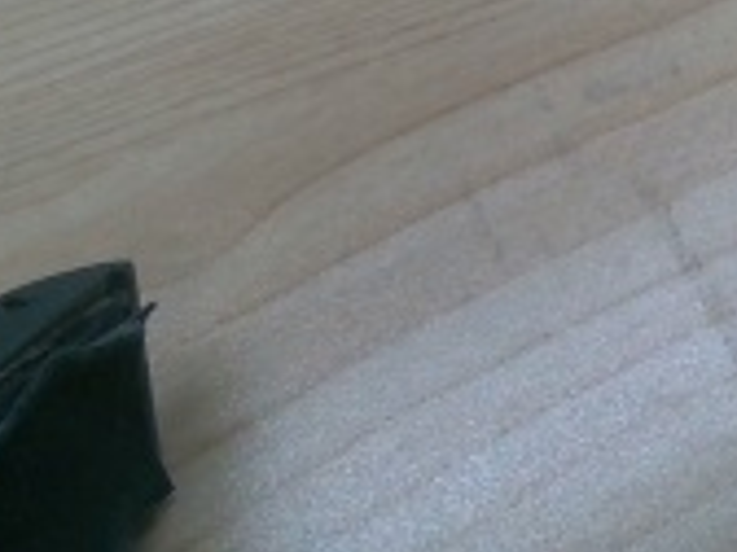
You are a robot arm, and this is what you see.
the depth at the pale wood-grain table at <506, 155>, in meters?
0.114m

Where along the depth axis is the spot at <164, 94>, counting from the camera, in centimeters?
12.4cm

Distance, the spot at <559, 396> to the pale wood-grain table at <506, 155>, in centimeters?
3.0cm

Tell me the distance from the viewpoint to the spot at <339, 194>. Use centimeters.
11.5cm

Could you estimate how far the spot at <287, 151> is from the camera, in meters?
0.118m

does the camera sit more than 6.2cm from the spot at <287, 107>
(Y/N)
Y

